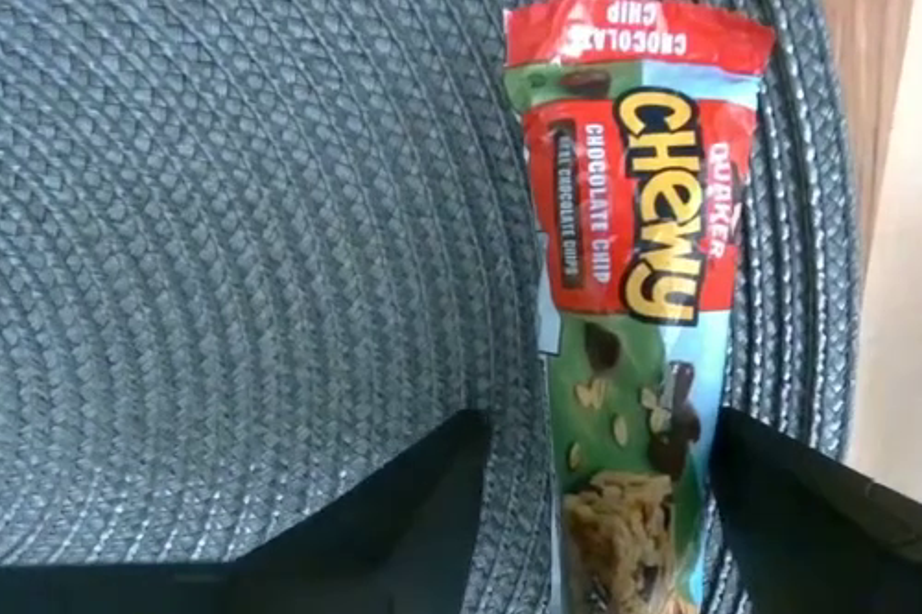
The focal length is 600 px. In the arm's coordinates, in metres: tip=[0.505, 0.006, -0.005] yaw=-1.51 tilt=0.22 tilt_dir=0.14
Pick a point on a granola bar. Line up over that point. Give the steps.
Granola bar: at (633, 347)
Going straight down, the gripper lands at: (598, 430)
Offset right in the image ≈ 0.002 m
Offset up in the image ≈ 0.019 m
Image right, in the arm's axes = (cos(yaw), sin(yaw)) = (cos(-1.51), sin(-1.51)) = (0.061, -0.998)
Image up, in the arm's axes = (-sin(yaw), cos(yaw)) = (0.998, 0.061)
Move = offset right * image right + offset up * image up = 0.002 * (0.061, -0.998) + 0.019 * (0.998, 0.061) = (0.019, -0.001) m
New position = tip + move = (0.505, 0.006) + (0.019, -0.001) = (0.524, 0.005) m
Distance to move = sqrt(0.019^2 + (-0.001)^2) = 0.019 m
Lined up already (within 0.02 m)? 0.019 < 0.02, so yes
